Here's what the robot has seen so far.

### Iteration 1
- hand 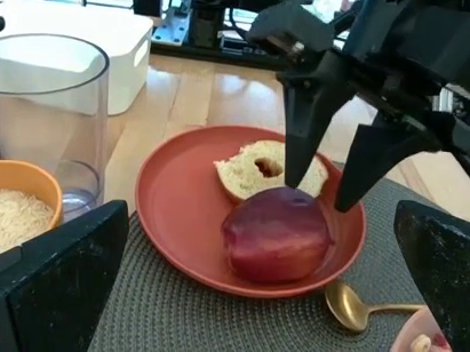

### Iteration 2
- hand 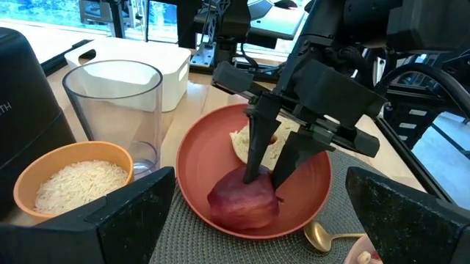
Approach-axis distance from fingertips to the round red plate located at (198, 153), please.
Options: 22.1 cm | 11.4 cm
22.1 cm
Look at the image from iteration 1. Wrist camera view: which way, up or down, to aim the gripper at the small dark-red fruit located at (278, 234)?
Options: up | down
down
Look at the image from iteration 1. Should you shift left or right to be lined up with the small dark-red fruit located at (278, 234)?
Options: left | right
right
